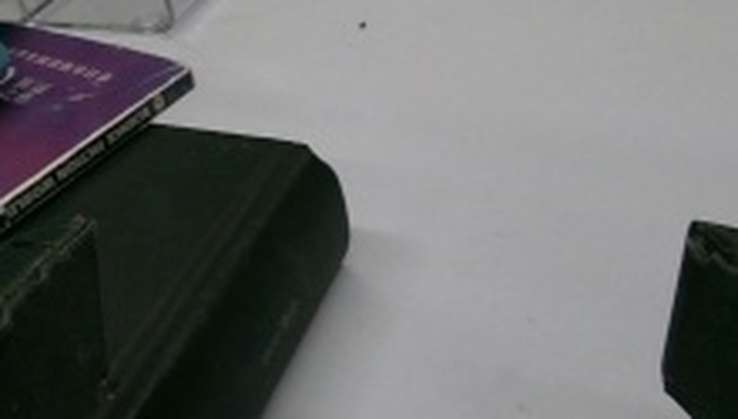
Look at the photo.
From the camera, how far is the spot at pixel (142, 72)?
Options: 11.7 inches | 7.8 inches
Answer: 7.8 inches
From the camera, how far is the spot at pixel (280, 400)?
Options: 6.6 inches | 4.4 inches | 2.0 inches | 3.0 inches
Answer: 6.6 inches
From the camera, how far is the spot at pixel (716, 350)?
Options: 6.4 inches | 3.5 inches
Answer: 3.5 inches
From the camera, how far is the spot at pixel (736, 196)?
Options: 8.3 inches | 1.9 inches | 3.9 inches
Answer: 8.3 inches
